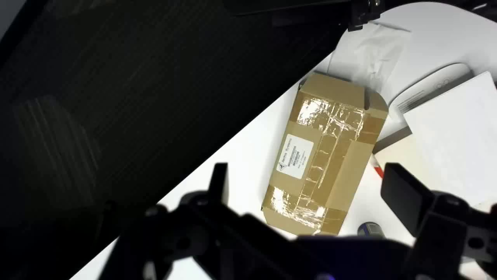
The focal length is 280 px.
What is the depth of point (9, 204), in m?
1.62
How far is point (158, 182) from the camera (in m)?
1.45
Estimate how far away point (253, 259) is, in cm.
8.2
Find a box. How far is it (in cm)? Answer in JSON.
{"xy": [337, 115], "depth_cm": 48.2}
